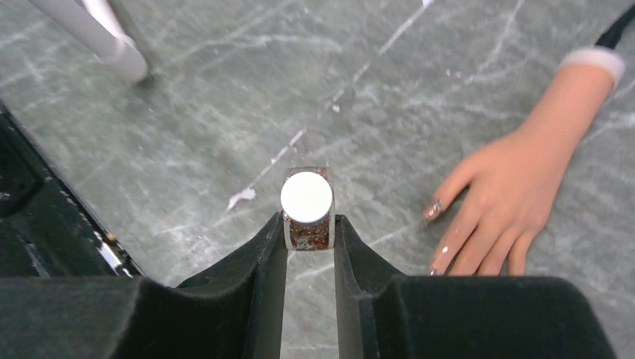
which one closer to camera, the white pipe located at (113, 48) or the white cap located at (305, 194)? white cap
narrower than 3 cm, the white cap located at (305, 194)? yep
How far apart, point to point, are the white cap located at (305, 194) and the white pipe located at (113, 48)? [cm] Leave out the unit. 32.6
